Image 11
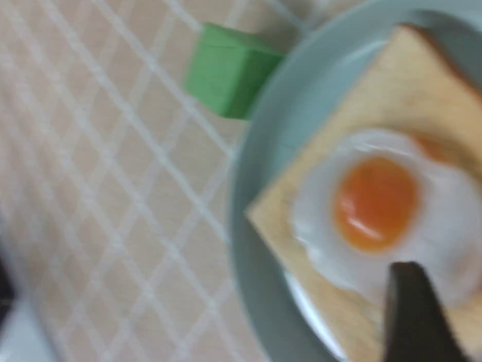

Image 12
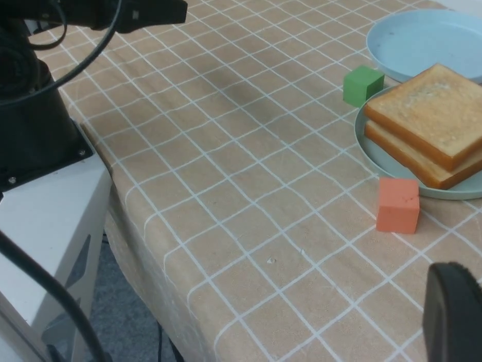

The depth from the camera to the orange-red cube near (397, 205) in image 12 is 0.404 metres.
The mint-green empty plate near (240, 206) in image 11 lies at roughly 0.240 metres from the camera.
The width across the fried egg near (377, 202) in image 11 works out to 0.080 metres.
